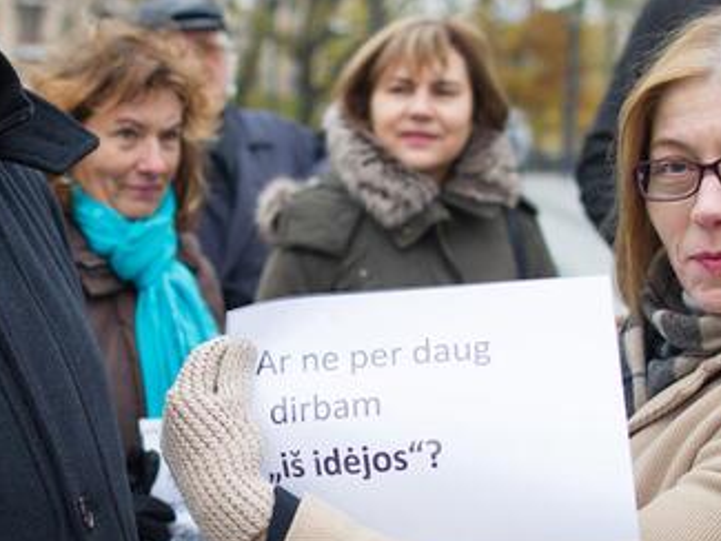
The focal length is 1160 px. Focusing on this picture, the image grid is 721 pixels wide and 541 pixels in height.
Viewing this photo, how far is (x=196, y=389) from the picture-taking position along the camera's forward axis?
1.65 metres

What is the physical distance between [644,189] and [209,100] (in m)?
1.55

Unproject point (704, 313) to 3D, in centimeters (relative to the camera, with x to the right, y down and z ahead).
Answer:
(53, 7, 187)

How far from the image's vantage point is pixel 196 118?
3.09 metres

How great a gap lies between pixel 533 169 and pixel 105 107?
120 feet

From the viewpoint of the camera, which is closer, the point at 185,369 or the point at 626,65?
the point at 185,369

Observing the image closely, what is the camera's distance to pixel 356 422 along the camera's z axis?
1.67 meters

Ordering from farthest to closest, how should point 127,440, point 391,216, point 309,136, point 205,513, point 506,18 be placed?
point 506,18, point 309,136, point 391,216, point 127,440, point 205,513

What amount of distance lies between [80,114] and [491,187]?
1.16 m

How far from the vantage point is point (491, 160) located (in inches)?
132

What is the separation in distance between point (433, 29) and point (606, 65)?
45248 mm

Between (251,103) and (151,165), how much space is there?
2445cm

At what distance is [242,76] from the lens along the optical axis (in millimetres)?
19902

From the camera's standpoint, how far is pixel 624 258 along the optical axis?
207 cm

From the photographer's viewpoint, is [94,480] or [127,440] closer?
[94,480]

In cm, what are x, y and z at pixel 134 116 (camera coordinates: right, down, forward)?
(-57, -39, 289)

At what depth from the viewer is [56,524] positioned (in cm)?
156

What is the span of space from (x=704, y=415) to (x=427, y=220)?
1.56 meters

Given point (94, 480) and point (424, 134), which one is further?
point (424, 134)

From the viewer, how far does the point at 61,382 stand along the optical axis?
169 centimetres

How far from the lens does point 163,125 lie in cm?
295

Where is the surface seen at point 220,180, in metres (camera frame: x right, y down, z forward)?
(-0.56, -0.36, 4.62)

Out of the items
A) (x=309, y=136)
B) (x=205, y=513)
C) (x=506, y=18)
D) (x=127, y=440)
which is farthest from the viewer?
(x=506, y=18)
